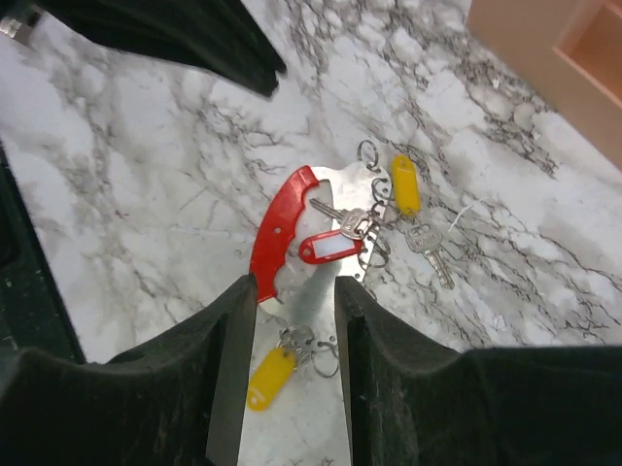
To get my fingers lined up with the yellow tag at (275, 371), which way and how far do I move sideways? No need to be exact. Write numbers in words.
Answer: left: two centimetres
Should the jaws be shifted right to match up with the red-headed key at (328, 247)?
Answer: yes
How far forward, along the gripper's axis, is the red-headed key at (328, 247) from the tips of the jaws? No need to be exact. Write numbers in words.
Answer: ten centimetres
